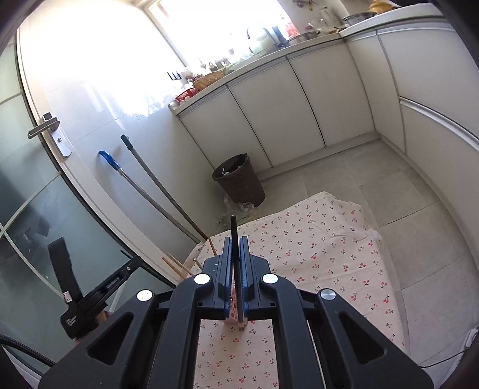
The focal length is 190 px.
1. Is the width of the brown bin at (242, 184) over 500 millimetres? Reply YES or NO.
NO
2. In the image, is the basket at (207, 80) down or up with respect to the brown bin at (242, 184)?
Up
